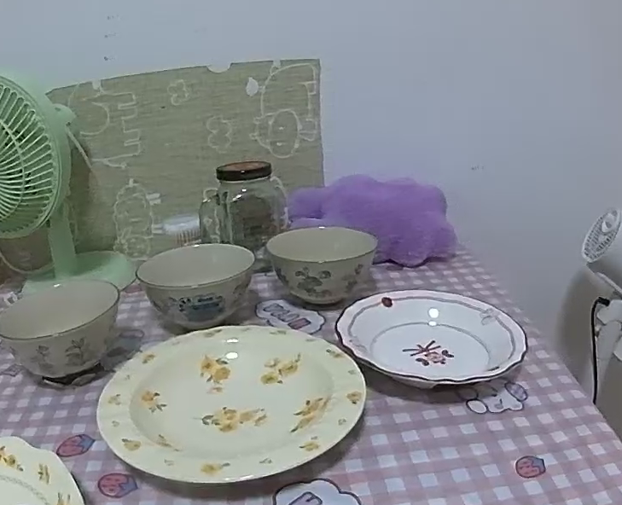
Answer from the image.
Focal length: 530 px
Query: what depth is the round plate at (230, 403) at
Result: 414mm
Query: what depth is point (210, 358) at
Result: 455mm
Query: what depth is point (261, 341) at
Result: 465mm
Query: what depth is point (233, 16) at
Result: 690mm
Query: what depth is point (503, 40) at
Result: 718mm
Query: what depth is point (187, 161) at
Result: 756mm
